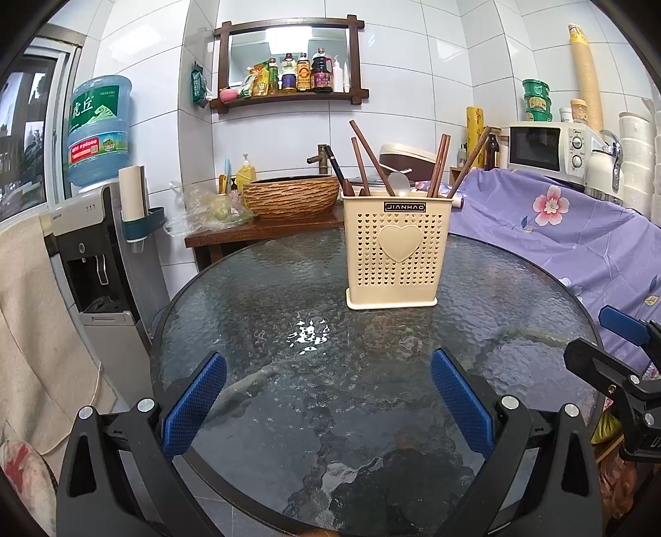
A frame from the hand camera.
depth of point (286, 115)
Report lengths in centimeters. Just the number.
103.3

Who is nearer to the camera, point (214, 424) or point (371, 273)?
point (214, 424)

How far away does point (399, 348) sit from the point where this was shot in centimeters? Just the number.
27.1

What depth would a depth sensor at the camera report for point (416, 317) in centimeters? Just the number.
32.4

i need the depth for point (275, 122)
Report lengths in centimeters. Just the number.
104.1

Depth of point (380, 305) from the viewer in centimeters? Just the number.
34.4

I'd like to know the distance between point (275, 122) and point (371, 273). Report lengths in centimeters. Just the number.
108.1

